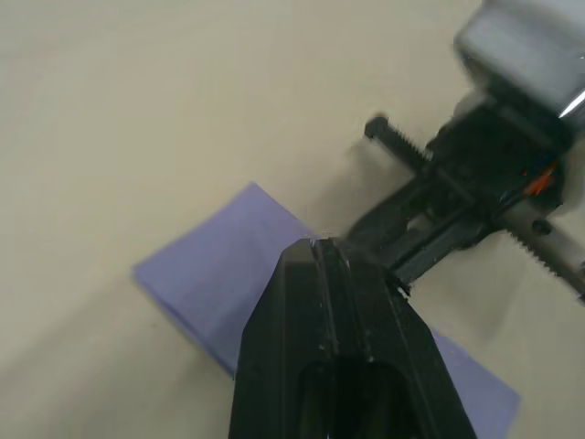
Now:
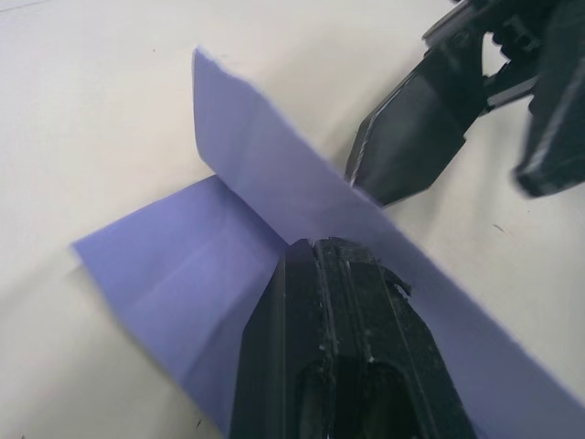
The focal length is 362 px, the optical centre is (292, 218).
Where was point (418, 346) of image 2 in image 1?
on the gripper
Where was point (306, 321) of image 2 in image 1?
on the gripper
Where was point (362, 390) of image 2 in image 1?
on the gripper
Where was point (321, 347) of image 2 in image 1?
on the gripper
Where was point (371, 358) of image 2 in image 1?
on the gripper
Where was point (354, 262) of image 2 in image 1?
on the gripper
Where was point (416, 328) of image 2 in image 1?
on the gripper
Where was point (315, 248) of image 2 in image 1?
on the gripper
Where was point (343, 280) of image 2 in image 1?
on the gripper
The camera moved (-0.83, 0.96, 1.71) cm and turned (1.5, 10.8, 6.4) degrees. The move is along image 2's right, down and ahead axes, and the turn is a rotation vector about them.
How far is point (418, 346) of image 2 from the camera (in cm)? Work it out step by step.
Match in image 1: it moves with the camera, so can't triangulate
Depth ≈ 5.9 cm
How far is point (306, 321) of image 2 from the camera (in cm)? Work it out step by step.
Match in image 1: it moves with the camera, so can't triangulate
Depth ≈ 6.0 cm
